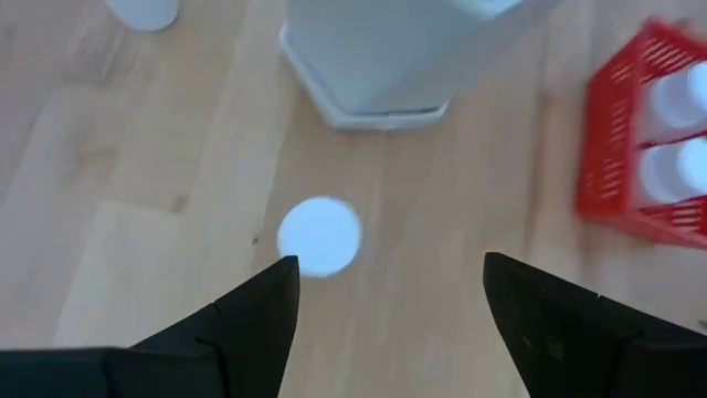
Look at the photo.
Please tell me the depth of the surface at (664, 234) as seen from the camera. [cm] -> Roughly 25.2 cm from the viewpoint.
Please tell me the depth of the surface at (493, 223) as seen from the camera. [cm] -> Roughly 26.4 cm from the viewpoint.
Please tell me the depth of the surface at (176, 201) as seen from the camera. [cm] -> Roughly 22.0 cm from the viewpoint.
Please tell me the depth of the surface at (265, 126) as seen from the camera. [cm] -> Roughly 24.0 cm from the viewpoint.
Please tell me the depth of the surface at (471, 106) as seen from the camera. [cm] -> Roughly 27.8 cm from the viewpoint.
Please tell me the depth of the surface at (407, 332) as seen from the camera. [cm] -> Roughly 23.6 cm from the viewpoint.
